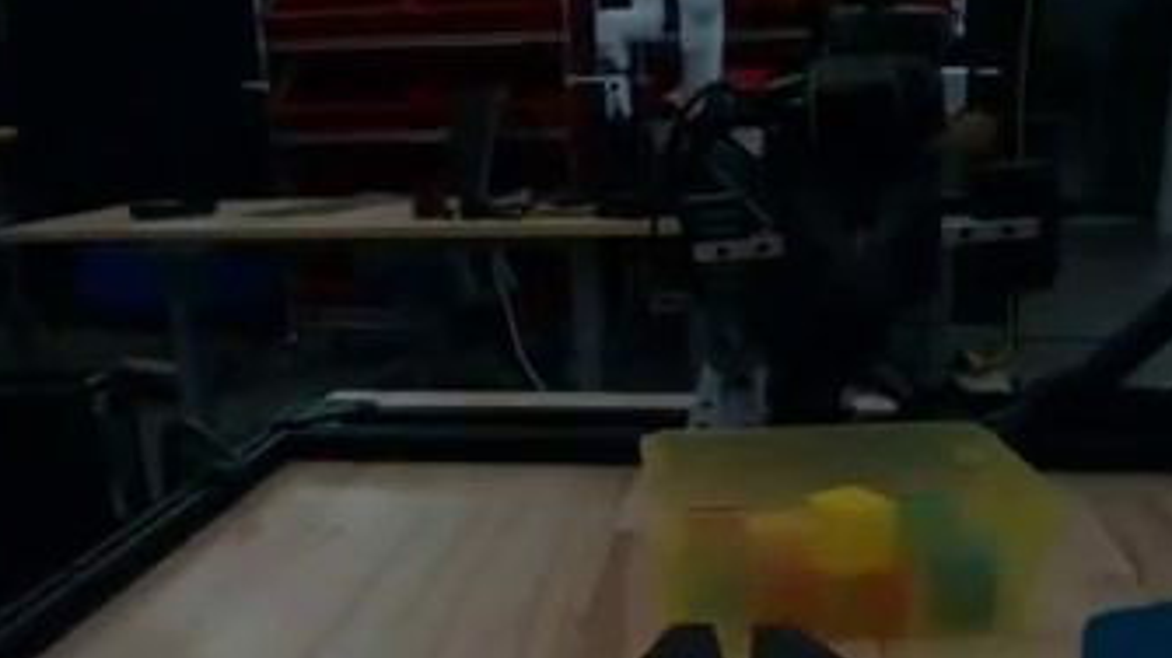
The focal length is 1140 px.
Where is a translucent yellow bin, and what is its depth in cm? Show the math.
Location: (862, 530)
Opposite edges: (652, 532), (1051, 532)
Size in pixels = 1051 - 652 = 399 px
True size: about 18.4 cm
Depth = focal length * true size / size in pixels = 1140 * 18.4 / 399 = 52.6 cm
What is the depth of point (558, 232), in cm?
272.6
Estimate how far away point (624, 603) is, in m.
0.566
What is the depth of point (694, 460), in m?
0.619
